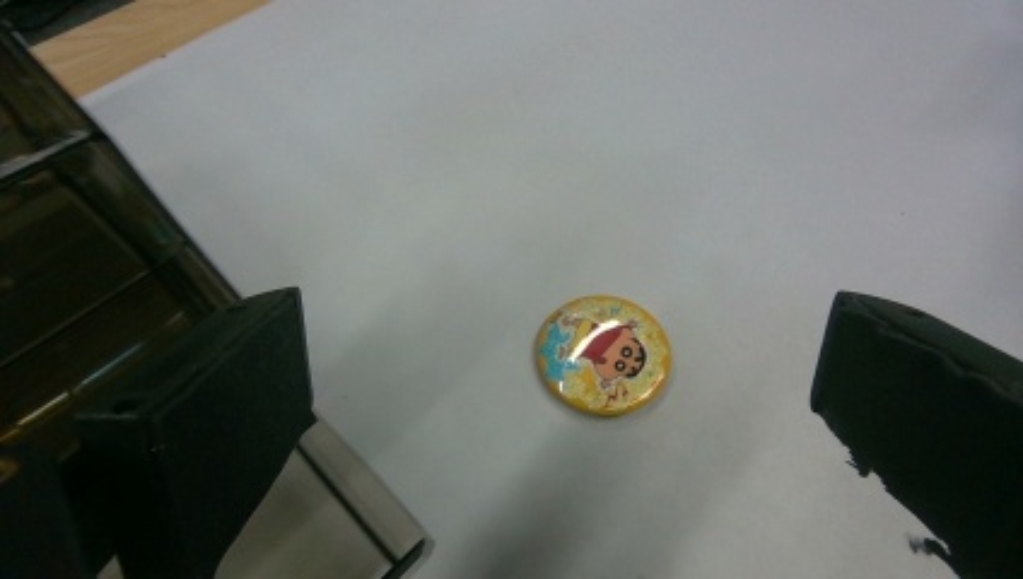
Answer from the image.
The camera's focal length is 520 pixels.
* **gripper opening for the round yellow cartoon badge located at <601, 341>:** 4 centimeters
* **the round yellow cartoon badge located at <601, 341> depth:** 17 centimeters
